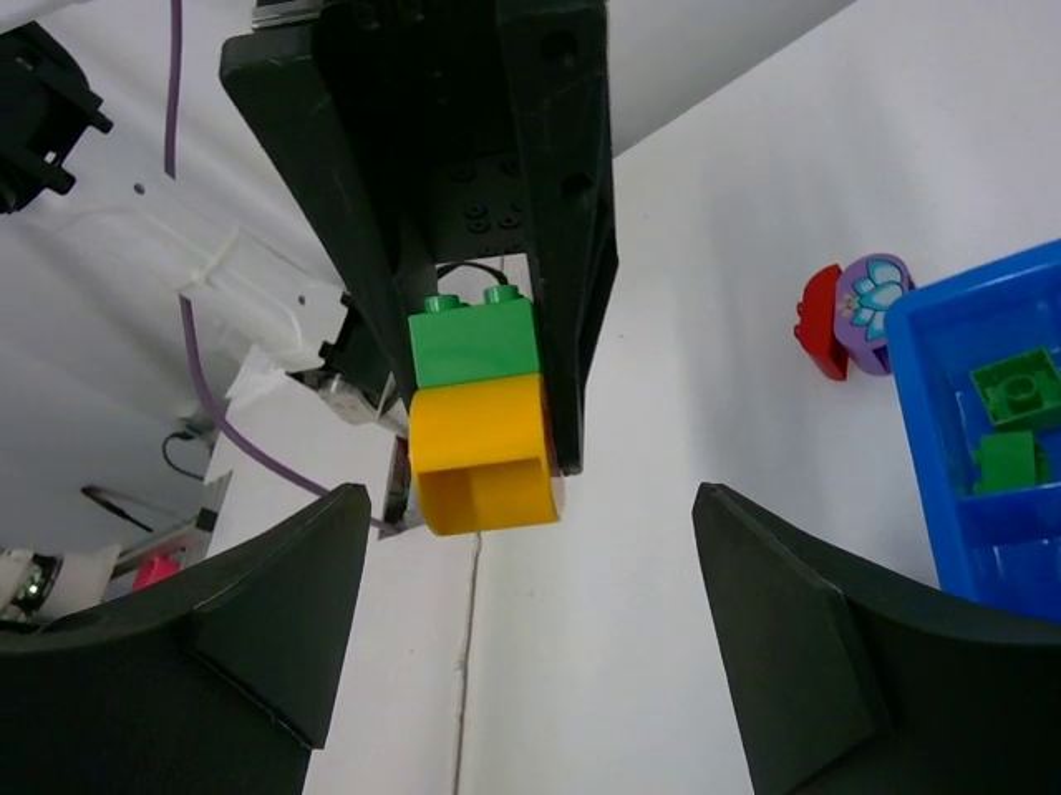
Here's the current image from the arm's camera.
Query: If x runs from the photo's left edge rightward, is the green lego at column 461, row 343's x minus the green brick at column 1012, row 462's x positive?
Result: No
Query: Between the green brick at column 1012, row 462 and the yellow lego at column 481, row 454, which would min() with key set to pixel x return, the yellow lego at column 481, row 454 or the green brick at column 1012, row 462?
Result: The yellow lego
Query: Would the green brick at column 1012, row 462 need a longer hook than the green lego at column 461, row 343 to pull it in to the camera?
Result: Yes
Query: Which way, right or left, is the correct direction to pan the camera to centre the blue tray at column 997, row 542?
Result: Right
